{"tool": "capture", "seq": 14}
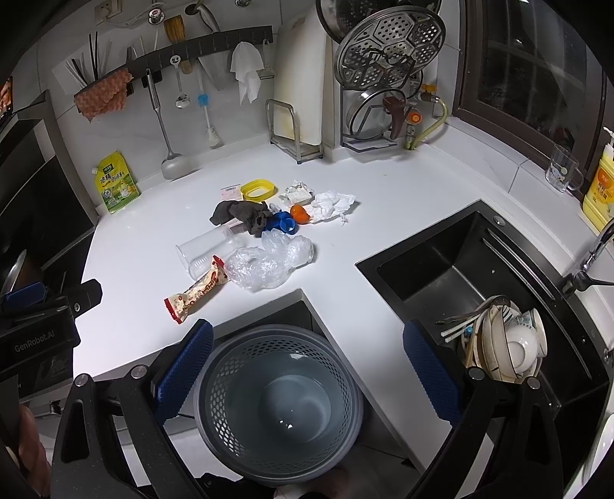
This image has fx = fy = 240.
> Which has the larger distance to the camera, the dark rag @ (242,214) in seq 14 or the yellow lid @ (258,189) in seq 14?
yellow lid
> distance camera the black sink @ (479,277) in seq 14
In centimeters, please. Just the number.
52.2
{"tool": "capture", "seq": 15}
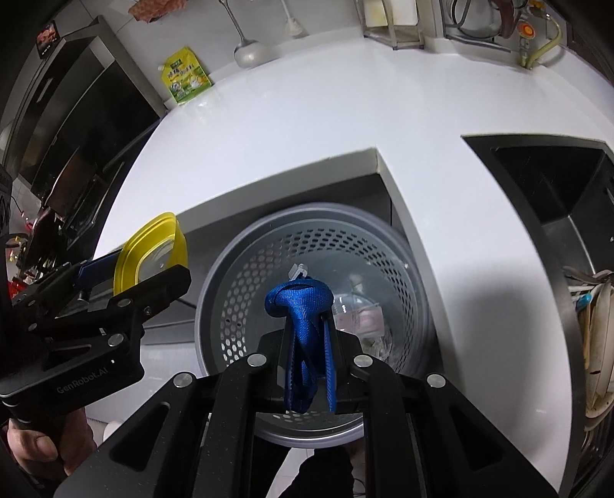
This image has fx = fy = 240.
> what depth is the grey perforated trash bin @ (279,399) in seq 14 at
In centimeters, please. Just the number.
52.0
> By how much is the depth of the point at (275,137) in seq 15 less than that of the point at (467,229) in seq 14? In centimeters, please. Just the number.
23.5
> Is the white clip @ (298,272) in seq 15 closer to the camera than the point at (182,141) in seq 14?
Yes
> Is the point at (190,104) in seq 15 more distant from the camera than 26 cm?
Yes
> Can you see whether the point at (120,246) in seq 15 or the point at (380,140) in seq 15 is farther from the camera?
point at (120,246) in seq 15
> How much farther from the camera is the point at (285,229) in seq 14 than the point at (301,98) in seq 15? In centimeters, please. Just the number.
13.2
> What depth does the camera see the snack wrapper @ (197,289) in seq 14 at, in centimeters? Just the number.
33.8
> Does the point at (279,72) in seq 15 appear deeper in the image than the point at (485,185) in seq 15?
Yes
